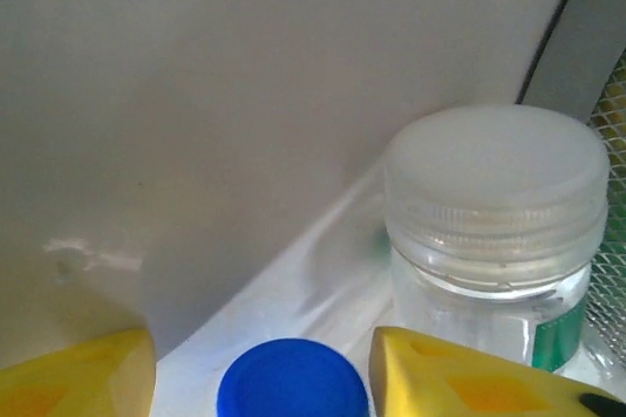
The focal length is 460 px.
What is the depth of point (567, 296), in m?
0.089
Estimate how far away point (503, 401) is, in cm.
6.8
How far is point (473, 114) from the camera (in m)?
0.101
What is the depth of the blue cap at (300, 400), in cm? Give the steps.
True size ≈ 2.8 cm
Endpoints: (217, 400), (367, 400)
Apparent size = 367 − 217 = 150 px
Distance = focal length × true size / apparent size = 460 × 2.8 / 150 = 8.6 cm
